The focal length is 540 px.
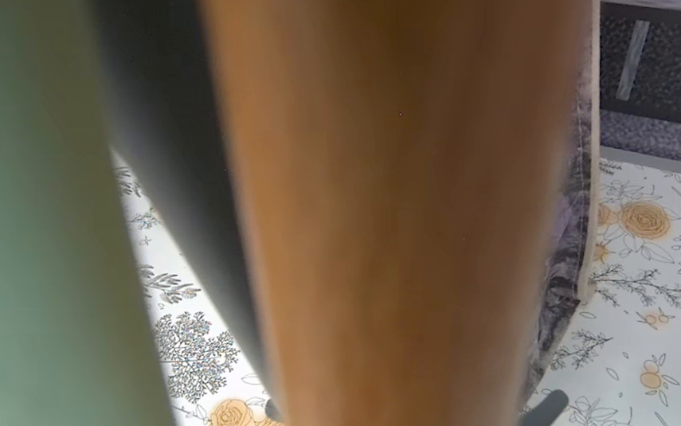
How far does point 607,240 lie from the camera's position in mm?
427

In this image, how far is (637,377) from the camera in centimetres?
34.8

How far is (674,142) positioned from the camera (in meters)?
0.496

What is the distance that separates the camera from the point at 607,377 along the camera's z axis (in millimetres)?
351

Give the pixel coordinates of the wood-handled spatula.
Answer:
(404,187)

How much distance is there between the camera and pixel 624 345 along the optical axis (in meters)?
0.365

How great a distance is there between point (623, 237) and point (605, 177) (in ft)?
0.217

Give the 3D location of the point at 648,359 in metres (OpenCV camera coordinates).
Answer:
(0.218, 0.096, 0.355)

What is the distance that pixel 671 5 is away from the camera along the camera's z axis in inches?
16.85

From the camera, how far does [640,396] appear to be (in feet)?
1.113

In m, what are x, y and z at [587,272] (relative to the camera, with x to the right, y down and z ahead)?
(0.185, 0.042, 0.383)

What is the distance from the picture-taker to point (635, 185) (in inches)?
18.13
